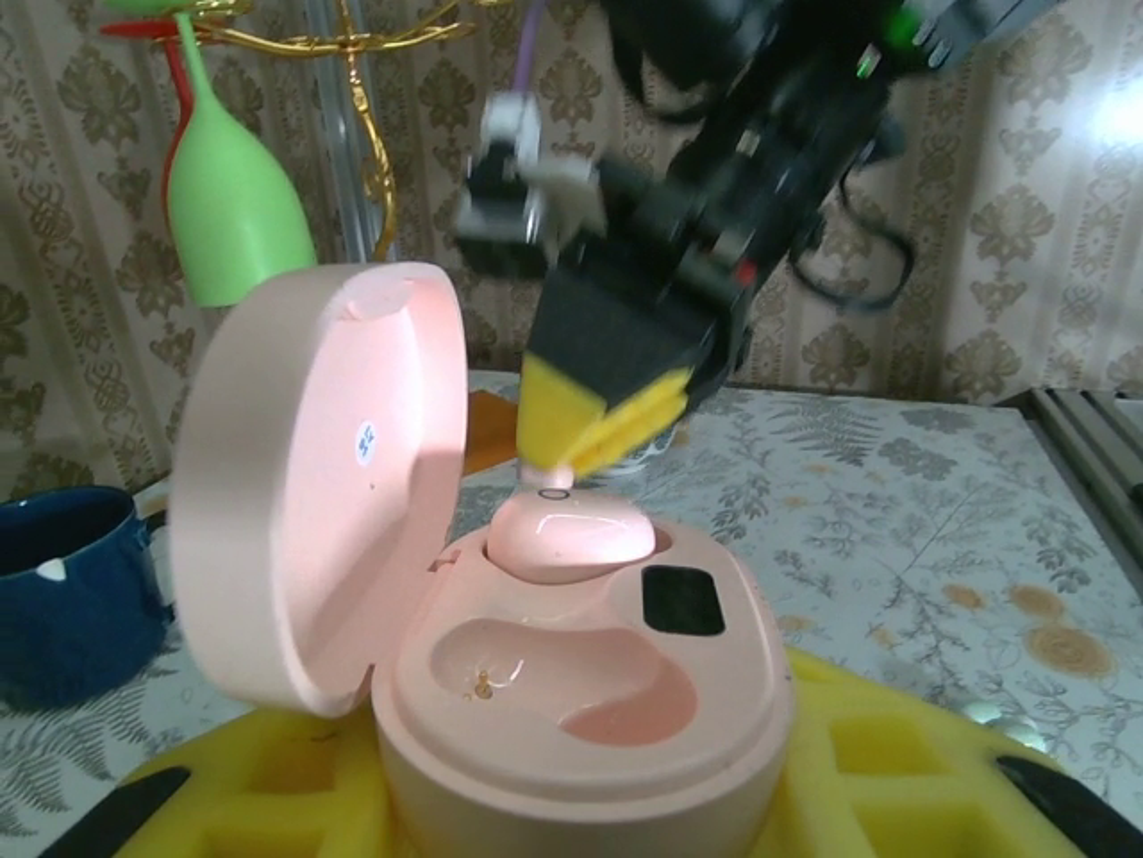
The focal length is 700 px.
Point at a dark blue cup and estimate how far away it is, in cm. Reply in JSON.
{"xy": [84, 617], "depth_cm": 33.9}
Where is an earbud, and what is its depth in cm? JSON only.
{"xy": [549, 535], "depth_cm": 8.2}
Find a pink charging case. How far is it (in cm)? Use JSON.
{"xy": [574, 671], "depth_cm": 6.6}
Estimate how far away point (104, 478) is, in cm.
55.4
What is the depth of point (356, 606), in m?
0.078
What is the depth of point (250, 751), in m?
0.065
